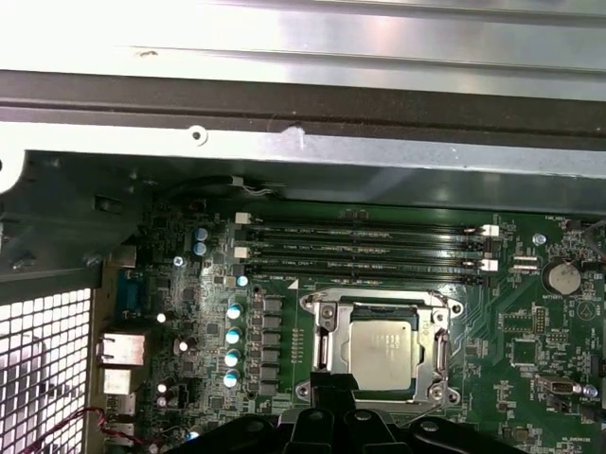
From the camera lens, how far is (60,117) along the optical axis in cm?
8.9

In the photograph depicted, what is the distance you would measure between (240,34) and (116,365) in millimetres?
232

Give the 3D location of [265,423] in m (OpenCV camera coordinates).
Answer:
(-0.010, 0.053, 0.102)

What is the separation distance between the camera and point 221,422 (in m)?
0.23

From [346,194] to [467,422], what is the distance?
163mm

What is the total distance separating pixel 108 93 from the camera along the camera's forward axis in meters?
0.09

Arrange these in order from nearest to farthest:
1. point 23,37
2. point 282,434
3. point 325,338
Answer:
point 282,434, point 325,338, point 23,37

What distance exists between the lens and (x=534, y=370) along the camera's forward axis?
0.24 m

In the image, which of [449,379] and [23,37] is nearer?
[449,379]

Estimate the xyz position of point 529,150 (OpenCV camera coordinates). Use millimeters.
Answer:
(55, -20, 89)

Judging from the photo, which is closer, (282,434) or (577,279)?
(282,434)

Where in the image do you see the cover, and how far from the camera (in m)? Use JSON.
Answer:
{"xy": [381, 356], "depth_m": 0.227}

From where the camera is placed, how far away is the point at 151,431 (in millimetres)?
229

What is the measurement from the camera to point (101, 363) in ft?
0.68

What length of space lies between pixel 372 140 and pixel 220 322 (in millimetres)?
179

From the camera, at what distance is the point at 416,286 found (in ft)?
0.77

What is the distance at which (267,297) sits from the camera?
0.765 ft

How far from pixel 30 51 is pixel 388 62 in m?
0.26
